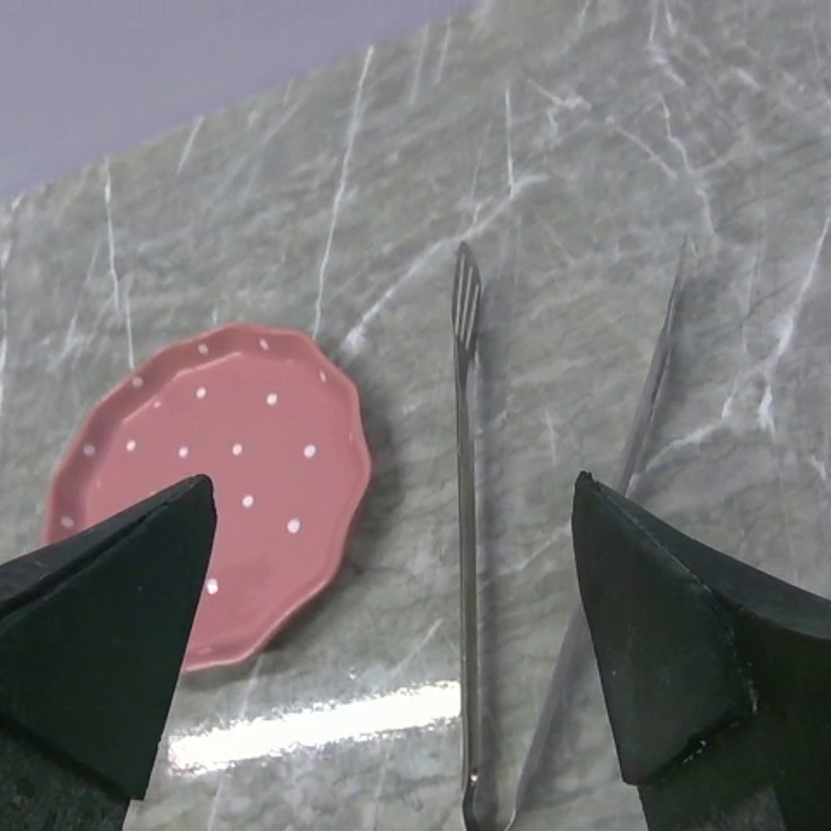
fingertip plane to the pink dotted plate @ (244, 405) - 167 mm
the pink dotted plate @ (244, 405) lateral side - left
